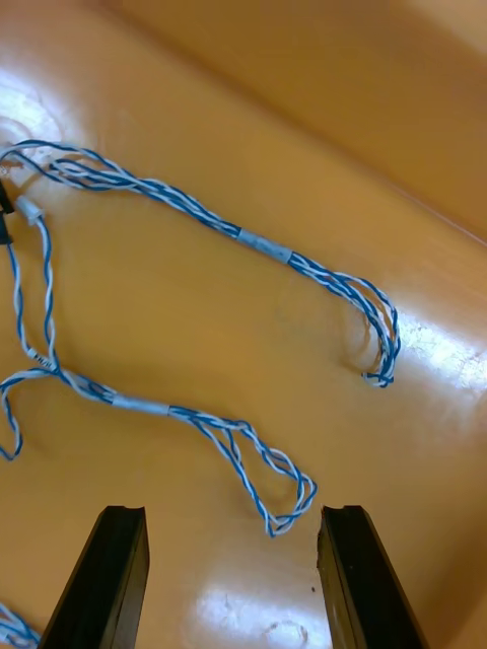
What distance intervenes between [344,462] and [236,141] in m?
0.128

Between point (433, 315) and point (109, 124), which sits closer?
point (109, 124)

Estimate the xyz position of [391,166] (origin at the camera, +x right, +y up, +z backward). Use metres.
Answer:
(0.056, 0.056, -0.142)

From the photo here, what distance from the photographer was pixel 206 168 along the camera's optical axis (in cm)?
13.7

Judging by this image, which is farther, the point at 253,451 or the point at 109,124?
the point at 253,451

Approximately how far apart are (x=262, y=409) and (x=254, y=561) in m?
0.066

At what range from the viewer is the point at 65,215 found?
5.32 inches

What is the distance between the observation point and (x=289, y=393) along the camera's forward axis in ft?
0.502

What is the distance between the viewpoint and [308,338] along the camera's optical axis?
5.90 inches

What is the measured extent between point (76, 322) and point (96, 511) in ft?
0.242

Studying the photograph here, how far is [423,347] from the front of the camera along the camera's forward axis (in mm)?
155

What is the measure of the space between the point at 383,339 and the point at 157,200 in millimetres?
96

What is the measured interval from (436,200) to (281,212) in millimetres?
58

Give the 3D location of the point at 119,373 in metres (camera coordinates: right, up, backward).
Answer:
(-0.042, -0.018, -0.146)

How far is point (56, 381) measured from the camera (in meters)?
0.144

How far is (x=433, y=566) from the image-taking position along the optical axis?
0.172 m

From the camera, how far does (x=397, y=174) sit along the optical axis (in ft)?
0.469

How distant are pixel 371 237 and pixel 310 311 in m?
0.035

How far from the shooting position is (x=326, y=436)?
157 mm

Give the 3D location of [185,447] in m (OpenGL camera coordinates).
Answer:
(-0.019, -0.047, -0.153)
